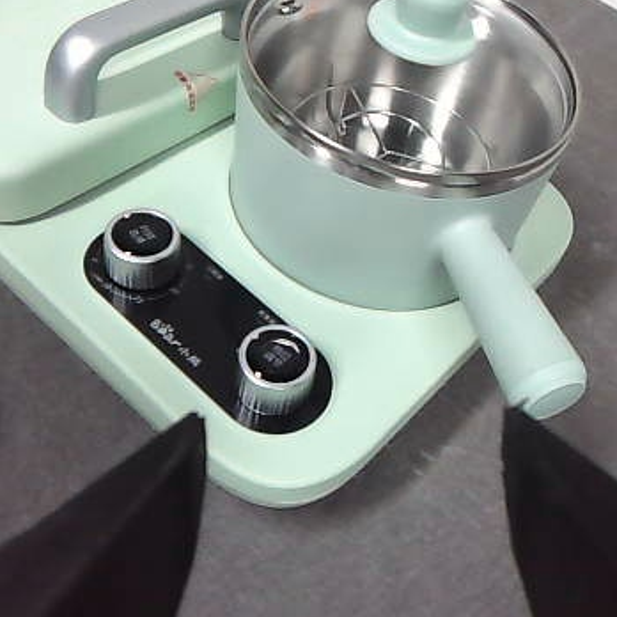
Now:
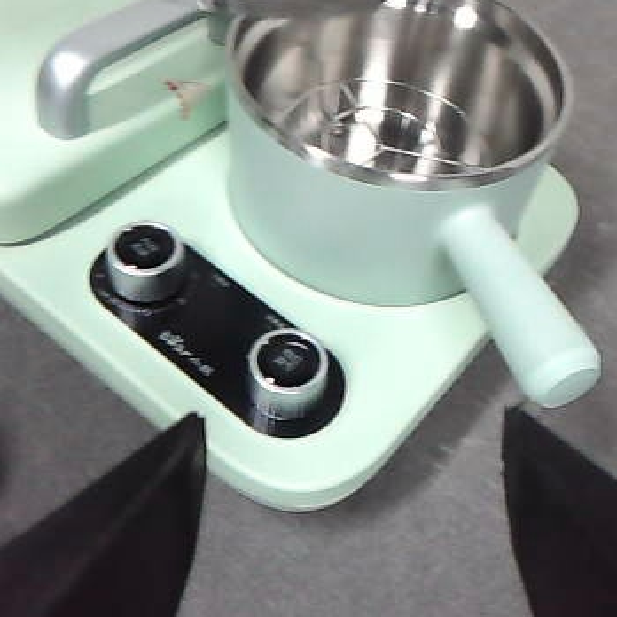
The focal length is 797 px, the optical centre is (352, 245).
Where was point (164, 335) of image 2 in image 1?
[154, 324]
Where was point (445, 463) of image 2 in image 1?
[425, 470]
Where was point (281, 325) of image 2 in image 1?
[272, 321]
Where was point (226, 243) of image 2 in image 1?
[223, 236]
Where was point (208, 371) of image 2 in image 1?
[196, 362]
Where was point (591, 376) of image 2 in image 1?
[576, 392]
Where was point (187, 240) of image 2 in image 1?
[184, 230]
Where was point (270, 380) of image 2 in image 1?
[257, 374]
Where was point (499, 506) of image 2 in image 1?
[475, 516]
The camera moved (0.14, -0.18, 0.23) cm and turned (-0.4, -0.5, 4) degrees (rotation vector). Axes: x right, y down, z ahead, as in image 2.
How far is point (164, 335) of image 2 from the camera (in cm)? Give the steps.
In image 1: (154, 324)
Lens distortion: small
Without the rotation = (154, 324) rotated by (0.4, 0.5, -4) degrees = (167, 332)
Shift in x = 167 - 164 = 3 px, too small to triangulate
Depth by eye ≈ 34.9 cm
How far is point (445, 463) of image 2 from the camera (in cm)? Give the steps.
In image 1: (425, 470)
Lens distortion: small
Without the rotation = (425, 470) rotated by (0.4, 0.5, -4) degrees = (447, 458)
Shift in y = 458 - 463 = -5 px, too small to triangulate
Depth by eye ≈ 38.8 cm
